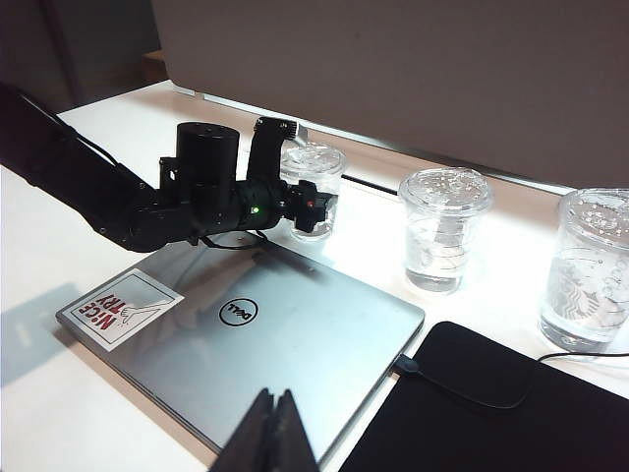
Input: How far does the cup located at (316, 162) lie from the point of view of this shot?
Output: 552 mm
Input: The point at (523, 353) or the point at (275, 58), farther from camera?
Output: the point at (275, 58)
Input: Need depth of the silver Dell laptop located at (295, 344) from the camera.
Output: 431 mm
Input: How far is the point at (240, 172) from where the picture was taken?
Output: 774 mm
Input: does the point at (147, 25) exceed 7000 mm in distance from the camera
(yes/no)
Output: no
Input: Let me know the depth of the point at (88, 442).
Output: 373 mm
